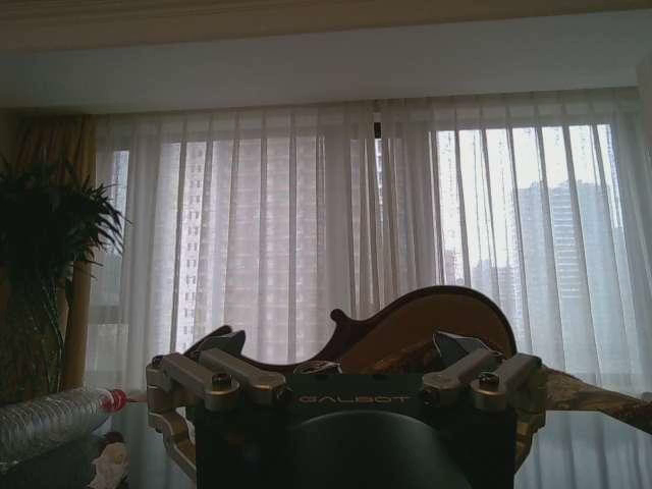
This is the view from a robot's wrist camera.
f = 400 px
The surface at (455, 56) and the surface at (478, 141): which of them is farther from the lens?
That would be the surface at (478, 141).
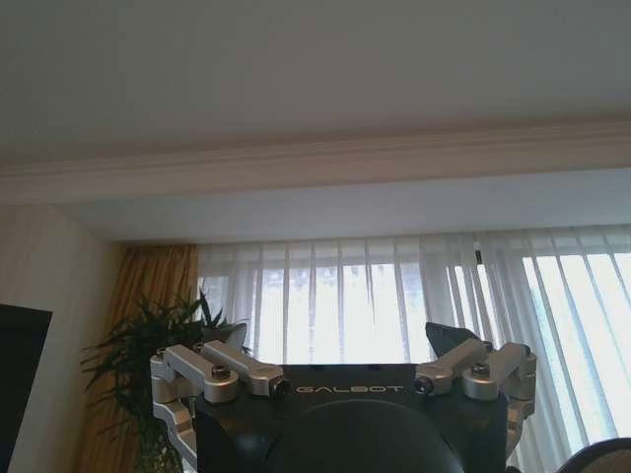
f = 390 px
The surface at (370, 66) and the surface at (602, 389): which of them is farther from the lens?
That would be the surface at (602, 389).
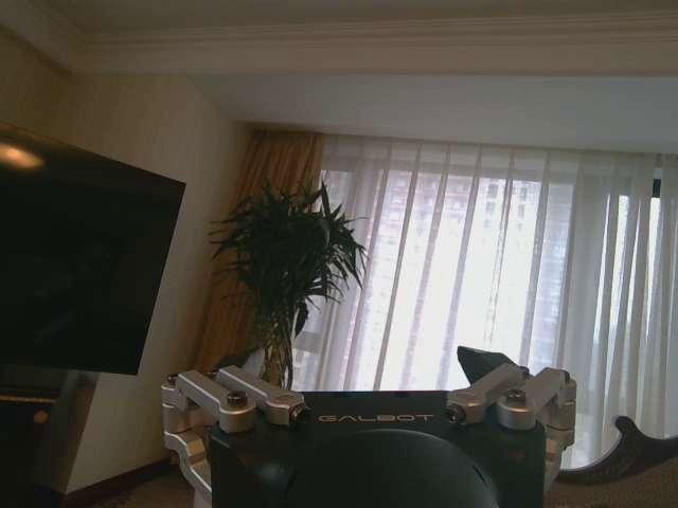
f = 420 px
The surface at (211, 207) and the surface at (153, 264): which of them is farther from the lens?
That would be the surface at (211, 207).
